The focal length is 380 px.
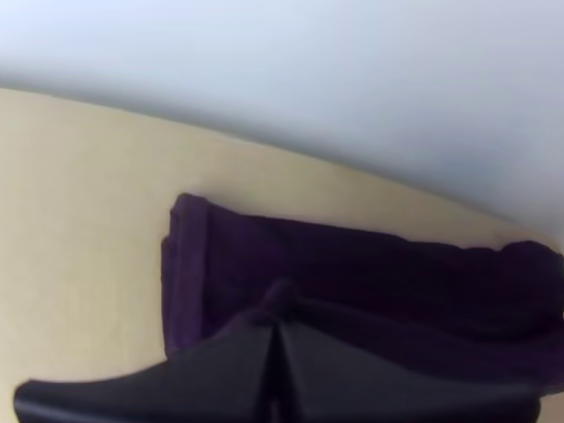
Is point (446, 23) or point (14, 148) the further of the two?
point (446, 23)

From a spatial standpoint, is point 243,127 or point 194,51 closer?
point 194,51

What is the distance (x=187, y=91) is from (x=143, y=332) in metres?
0.342

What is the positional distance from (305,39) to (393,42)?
0.116 metres

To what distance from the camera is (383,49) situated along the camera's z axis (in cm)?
45.9

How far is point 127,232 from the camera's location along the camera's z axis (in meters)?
0.290

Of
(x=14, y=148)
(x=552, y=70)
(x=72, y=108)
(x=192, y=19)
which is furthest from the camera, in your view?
(x=552, y=70)

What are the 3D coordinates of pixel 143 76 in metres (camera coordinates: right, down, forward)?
(-0.178, -0.178, 0.454)

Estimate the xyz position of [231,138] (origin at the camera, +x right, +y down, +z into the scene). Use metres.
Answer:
(-0.055, -0.080, 0.410)

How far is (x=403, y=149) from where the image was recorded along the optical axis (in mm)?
618

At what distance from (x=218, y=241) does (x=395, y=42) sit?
0.349 m

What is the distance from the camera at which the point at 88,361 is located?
22.0 centimetres

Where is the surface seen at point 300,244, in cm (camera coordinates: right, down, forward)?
(1.6, 3.0, 34.3)

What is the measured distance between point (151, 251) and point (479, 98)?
1.731ft

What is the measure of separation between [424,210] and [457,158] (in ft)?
0.704

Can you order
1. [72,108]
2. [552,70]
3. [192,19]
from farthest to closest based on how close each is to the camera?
[552,70]
[192,19]
[72,108]

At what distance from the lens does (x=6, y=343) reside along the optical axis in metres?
0.197

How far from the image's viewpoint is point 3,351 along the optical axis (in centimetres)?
19.3

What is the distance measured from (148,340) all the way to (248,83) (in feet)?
1.171

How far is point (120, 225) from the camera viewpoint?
29.0cm

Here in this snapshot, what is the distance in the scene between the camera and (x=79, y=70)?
1.403 feet

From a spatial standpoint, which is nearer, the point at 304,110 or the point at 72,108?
the point at 72,108

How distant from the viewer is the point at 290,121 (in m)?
0.549
